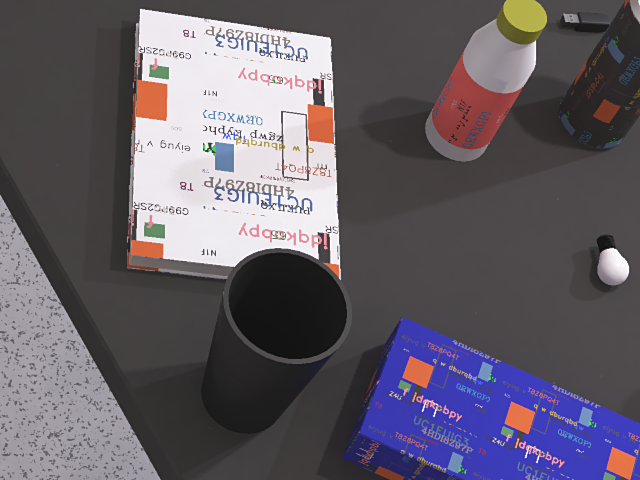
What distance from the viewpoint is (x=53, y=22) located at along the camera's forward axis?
1157 mm

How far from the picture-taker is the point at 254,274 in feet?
3.21

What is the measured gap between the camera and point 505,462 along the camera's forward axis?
102.4 centimetres

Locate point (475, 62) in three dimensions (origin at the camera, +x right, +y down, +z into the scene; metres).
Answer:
(0.102, -0.117, 1.113)

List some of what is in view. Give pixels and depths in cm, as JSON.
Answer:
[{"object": "book", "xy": [229, 146], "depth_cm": 112.0}, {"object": "cup", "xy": [278, 322], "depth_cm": 101.9}]

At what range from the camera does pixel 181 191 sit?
1091mm

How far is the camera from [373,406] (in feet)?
3.35

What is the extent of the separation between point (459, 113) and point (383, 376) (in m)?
0.21

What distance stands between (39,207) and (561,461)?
0.36 m

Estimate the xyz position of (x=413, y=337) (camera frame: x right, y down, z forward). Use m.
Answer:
(0.058, 0.061, 1.055)

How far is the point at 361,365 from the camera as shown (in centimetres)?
107.7

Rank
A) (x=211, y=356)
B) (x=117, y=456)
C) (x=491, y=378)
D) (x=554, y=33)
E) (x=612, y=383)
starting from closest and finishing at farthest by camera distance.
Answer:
(x=211, y=356), (x=491, y=378), (x=612, y=383), (x=554, y=33), (x=117, y=456)

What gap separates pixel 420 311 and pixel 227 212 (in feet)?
0.47

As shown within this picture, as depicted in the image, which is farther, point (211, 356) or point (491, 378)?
point (491, 378)

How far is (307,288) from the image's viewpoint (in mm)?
988

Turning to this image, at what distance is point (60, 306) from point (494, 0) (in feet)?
2.29

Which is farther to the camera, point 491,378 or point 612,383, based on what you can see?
point 612,383

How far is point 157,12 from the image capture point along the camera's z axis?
116.4 cm
